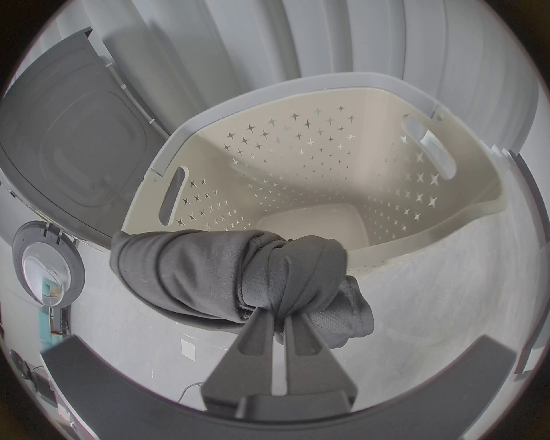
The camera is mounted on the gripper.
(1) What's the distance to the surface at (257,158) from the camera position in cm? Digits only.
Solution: 29.1
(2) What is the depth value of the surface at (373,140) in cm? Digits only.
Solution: 21.5
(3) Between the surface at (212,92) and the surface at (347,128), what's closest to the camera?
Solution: surface at (347,128)
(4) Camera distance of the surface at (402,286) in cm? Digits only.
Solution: 29.3
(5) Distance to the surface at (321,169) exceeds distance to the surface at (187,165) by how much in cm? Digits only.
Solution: 7.1
